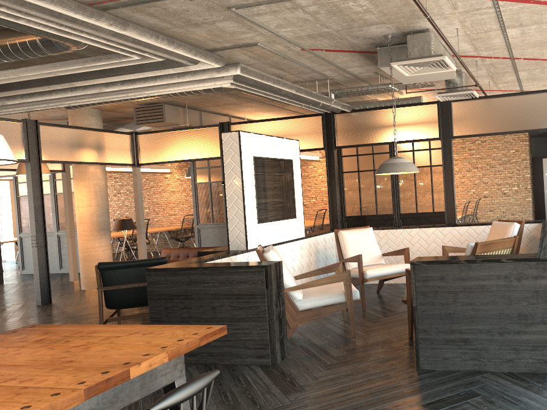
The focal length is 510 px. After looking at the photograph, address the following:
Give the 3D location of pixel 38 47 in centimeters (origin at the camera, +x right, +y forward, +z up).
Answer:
(-193, 513, 136)

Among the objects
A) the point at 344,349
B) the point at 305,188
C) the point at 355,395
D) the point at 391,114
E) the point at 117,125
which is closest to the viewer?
the point at 355,395

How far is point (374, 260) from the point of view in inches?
258

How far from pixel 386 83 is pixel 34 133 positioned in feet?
17.5

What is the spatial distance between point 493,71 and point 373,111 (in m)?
2.02

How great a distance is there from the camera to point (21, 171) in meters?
9.16

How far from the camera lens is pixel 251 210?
5894mm

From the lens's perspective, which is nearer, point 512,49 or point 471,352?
point 471,352

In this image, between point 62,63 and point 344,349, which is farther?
point 62,63

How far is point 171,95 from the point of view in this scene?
7.15m

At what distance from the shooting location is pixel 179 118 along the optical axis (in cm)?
963

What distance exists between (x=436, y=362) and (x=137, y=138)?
8099mm

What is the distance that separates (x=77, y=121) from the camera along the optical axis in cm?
990

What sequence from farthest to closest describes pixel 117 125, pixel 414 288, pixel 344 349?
1. pixel 117 125
2. pixel 344 349
3. pixel 414 288

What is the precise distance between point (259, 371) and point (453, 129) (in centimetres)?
497

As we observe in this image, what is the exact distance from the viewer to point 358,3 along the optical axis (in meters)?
4.62

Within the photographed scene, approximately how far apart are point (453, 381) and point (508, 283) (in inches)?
31.0

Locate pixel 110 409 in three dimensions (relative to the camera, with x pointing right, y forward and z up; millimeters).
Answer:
(-537, 2018, -714)

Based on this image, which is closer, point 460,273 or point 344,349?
point 460,273

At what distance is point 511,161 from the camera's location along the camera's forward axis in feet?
37.1

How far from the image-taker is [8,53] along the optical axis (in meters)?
5.33

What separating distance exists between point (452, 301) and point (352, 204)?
602 cm

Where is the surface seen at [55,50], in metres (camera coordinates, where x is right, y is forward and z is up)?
(-1.81, 5.12, 1.34)
